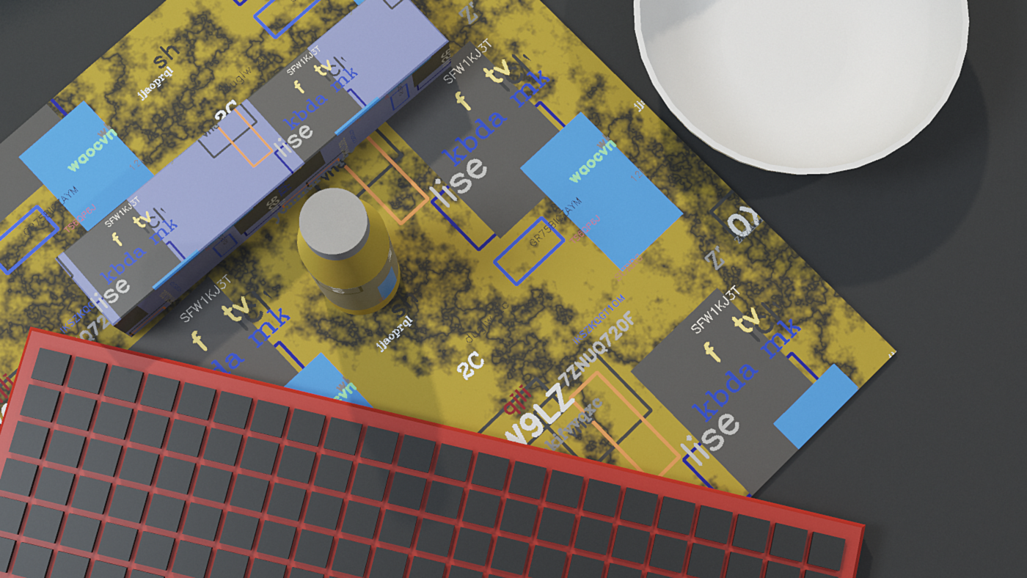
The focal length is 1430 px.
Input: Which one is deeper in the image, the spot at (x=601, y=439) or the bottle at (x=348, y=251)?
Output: the spot at (x=601, y=439)
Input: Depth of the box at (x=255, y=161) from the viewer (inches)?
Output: 28.4 inches
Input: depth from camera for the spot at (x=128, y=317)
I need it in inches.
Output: 28.1 inches
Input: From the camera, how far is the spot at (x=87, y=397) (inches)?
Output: 28.4 inches
